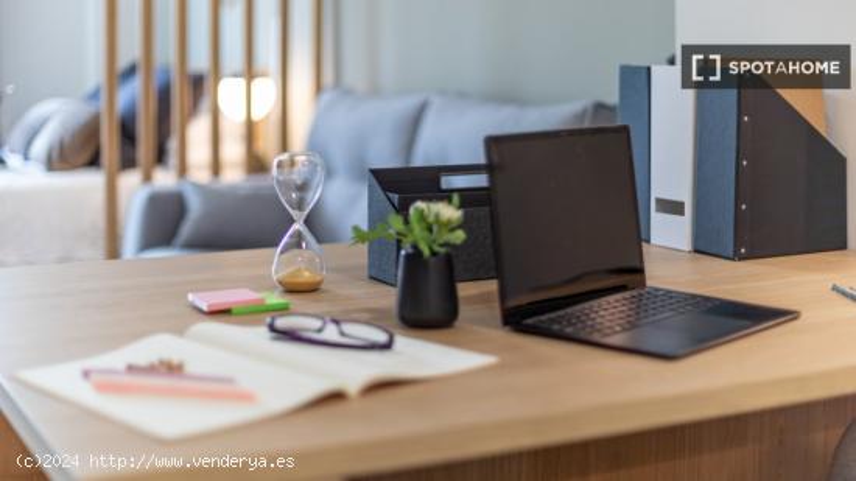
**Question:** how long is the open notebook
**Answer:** approx. 0.42m

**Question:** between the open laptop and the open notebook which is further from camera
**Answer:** the open laptop

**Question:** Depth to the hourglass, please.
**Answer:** approx. 2.20m

